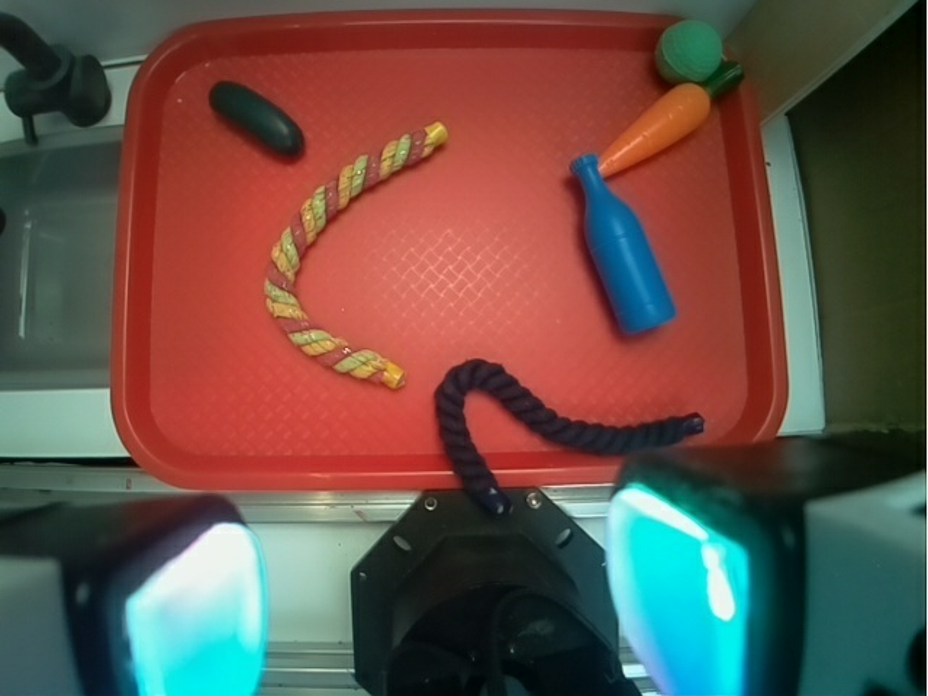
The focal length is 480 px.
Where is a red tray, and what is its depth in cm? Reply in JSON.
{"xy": [161, 405], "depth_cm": 27.2}
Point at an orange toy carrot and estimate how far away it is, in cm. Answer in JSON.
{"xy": [661, 128], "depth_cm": 27.7}
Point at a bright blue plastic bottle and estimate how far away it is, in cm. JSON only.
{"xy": [628, 260], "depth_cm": 25.8}
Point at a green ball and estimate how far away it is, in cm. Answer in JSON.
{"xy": [688, 50], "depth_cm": 27.2}
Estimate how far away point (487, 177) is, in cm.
28.4
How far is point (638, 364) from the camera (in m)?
0.278
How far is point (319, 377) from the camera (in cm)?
27.5
